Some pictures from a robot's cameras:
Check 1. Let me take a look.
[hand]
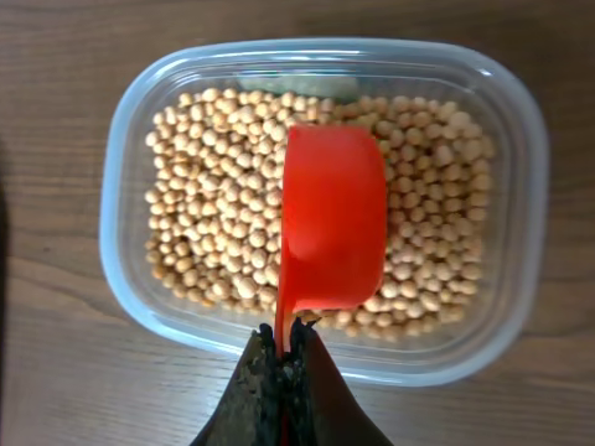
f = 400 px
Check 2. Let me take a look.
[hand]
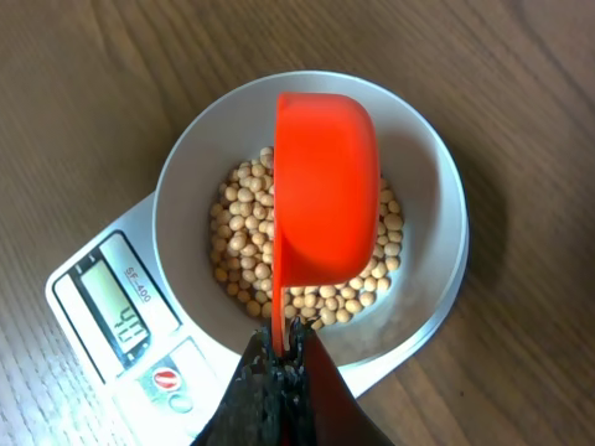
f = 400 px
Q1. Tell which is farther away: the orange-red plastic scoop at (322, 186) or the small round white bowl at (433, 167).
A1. The more distant is the small round white bowl.

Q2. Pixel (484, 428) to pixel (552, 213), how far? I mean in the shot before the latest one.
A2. approx 11 centimeters

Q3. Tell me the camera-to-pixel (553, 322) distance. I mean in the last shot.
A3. It's 22 centimeters away.

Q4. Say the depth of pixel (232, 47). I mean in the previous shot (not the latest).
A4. Somewhere near 15 centimeters.

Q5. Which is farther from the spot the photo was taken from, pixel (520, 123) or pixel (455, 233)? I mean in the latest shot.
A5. Pixel (520, 123) sits farther back.

